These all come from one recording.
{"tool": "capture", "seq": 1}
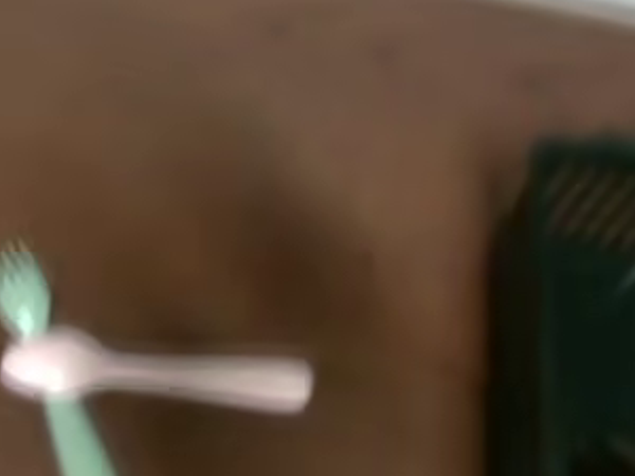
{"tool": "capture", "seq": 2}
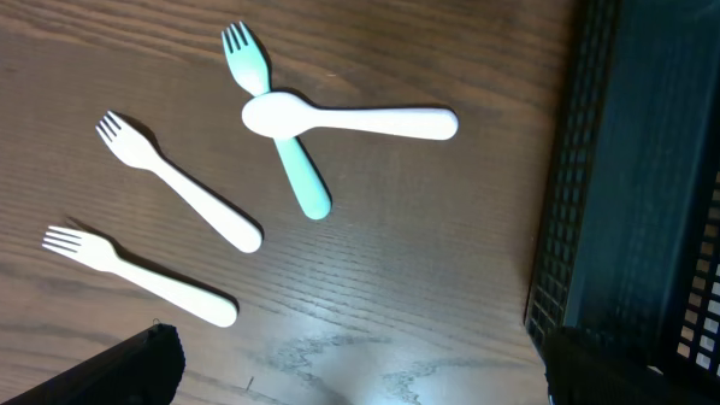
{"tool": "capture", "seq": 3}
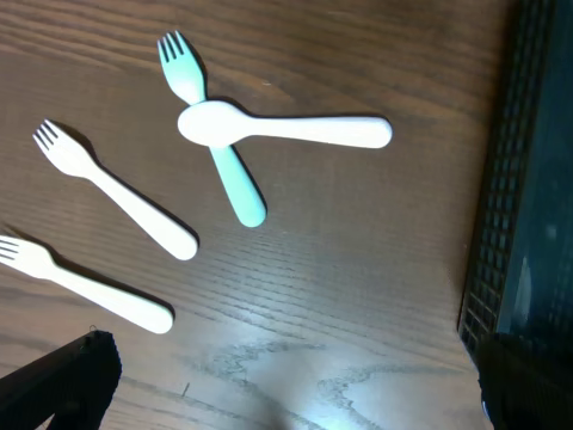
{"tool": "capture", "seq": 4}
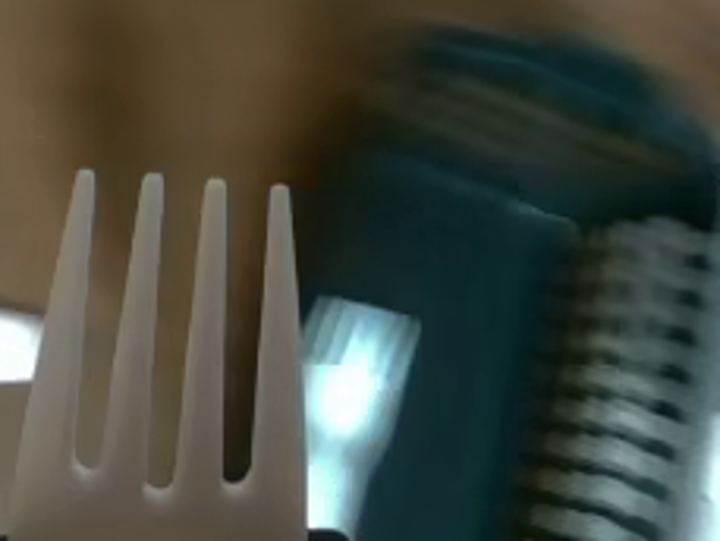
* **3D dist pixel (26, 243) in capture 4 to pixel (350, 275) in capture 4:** 11.7 centimetres.
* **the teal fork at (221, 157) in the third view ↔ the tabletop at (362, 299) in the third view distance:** 15.5 centimetres.
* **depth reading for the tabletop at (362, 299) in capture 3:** 30.2 centimetres.
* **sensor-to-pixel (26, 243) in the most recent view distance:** 33.6 centimetres.
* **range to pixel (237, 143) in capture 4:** 37.0 centimetres.
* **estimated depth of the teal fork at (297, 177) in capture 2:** 29.7 centimetres.
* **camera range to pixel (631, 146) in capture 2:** 27.9 centimetres.
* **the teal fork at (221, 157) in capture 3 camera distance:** 29.7 centimetres.
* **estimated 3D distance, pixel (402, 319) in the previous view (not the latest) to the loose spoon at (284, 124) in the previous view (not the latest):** 17.6 centimetres.
